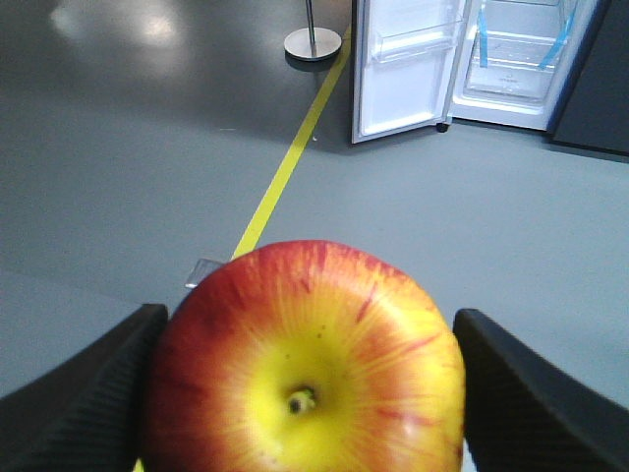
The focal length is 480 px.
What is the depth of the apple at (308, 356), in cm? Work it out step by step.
Real size ≈ 6.5 cm
Endpoints: (153, 356), (461, 356)
Size in pixels = 461 - 153 = 308 px
Distance = focal length · real size / size in pixels = 480 · 6.5 / 308 = 10.1 cm
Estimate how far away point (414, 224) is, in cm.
157.0
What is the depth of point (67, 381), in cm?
8.5
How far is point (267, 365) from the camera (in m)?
0.10
